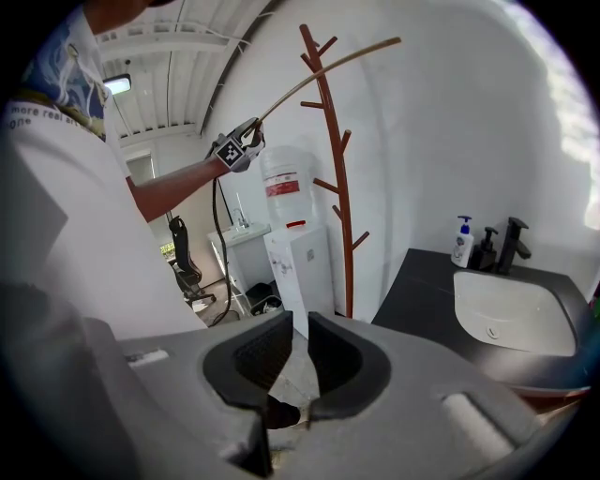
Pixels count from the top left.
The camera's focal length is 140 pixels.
Is the spot at (248, 247) located more distant from the camera compared to the spot at (309, 120)? Format: JSON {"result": true}
Tell me how much more distant the spot at (307, 151) is than the coat rack @ (338, 169). In centimetres, please. Format: JSON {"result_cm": 33.5}
